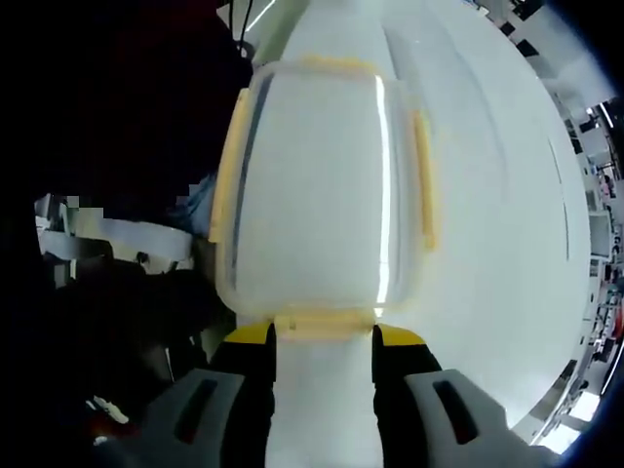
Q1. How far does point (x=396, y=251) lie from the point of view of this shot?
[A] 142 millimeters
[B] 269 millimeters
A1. [A]

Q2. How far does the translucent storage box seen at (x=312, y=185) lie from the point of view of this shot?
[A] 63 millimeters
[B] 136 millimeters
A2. [B]

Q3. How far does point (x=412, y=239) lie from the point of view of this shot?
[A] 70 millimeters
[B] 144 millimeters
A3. [B]

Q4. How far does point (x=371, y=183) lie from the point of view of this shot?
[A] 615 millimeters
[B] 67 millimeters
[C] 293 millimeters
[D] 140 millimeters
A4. [D]

